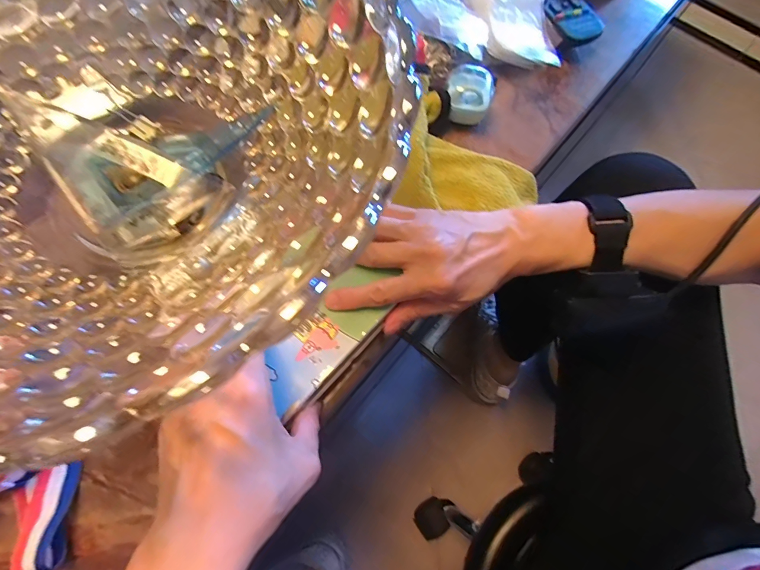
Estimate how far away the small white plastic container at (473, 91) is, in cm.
35.3
